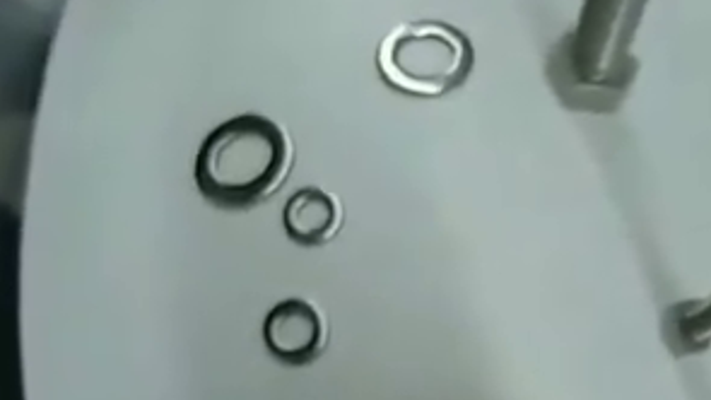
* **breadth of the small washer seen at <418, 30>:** 3.6 centimeters
